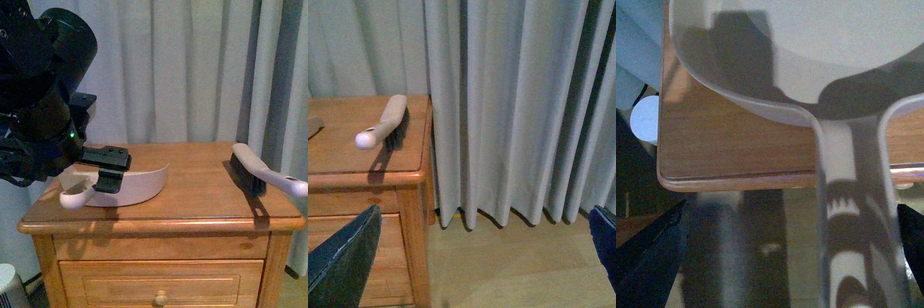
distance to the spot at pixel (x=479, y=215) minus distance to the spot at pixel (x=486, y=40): 374 mm
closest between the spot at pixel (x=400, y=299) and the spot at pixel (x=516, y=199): the spot at pixel (x=400, y=299)
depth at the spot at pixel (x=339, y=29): 651 mm
